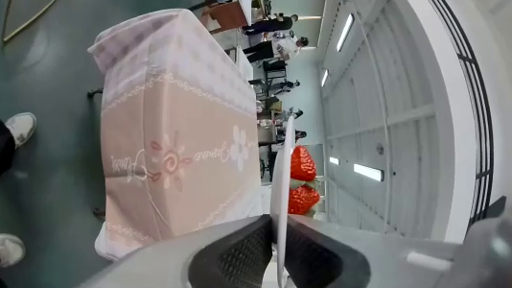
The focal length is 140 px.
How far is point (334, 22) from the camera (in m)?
3.54
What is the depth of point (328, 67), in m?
4.52
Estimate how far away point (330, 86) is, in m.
4.62
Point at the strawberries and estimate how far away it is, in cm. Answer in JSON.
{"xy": [299, 164], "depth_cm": 13.6}
